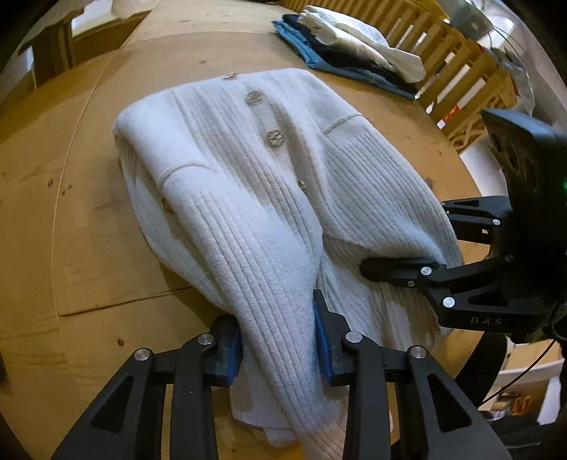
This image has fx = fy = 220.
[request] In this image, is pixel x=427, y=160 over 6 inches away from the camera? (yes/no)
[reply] yes
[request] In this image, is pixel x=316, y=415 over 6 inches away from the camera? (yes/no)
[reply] no
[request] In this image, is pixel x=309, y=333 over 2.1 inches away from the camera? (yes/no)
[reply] yes
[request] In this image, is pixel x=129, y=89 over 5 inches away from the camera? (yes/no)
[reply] yes
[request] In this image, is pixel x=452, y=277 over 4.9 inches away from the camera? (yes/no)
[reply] no
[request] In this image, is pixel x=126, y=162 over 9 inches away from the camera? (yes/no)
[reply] no
